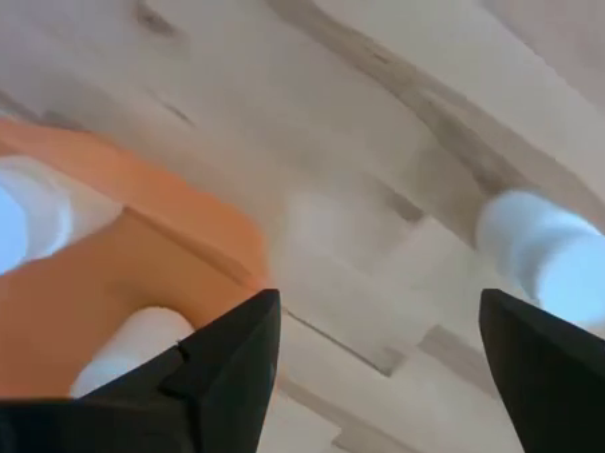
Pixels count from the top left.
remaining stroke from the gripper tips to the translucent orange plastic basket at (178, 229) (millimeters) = 114
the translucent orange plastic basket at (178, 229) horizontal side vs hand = left
